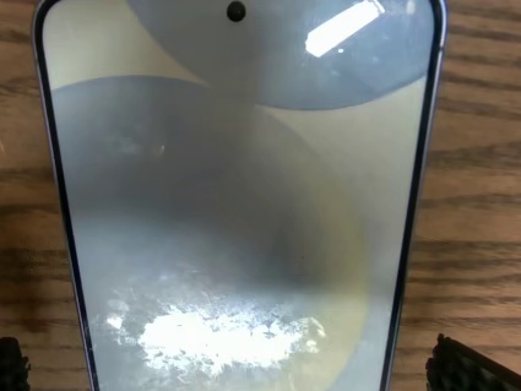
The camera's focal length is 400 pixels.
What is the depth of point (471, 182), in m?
0.091
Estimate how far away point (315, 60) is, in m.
0.073
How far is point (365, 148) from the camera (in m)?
0.080
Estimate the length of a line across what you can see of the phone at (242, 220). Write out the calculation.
Physical size ≈ 7.6 cm
Edge pixels: (64, 220), (413, 220)
Size in the image = 413 − 64 = 349 px
